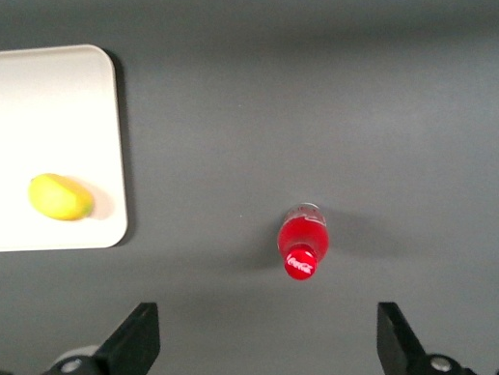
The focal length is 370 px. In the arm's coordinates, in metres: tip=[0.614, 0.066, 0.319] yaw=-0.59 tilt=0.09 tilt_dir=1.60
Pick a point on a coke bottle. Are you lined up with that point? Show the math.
Coke bottle: pixel (303, 234)
Where the gripper would land: (290, 224)
Offset right in the picture ≈ 0.014 m
Offset up in the picture ≈ -0.004 m
Picture right, in the arm's axes = (cos(yaw), sin(yaw)) = (cos(-0.59), sin(-0.59)) = (0.831, -0.556)
Picture up, in the arm's axes = (-sin(yaw), cos(yaw)) = (0.556, 0.831)
Move = offset right * picture right + offset up * picture up = 0.014 * (0.831, -0.556) + (-0.004) * (0.556, 0.831) = (0.009, -0.011) m
New position = tip + move = (0.614, 0.066) + (0.009, -0.011) = (0.623, 0.055) m
Length of the move = sqrt(0.009^2 + (-0.011)^2) = 0.014 m
Lined up (within 0.02 m)? 0.014 < 0.02, so yes
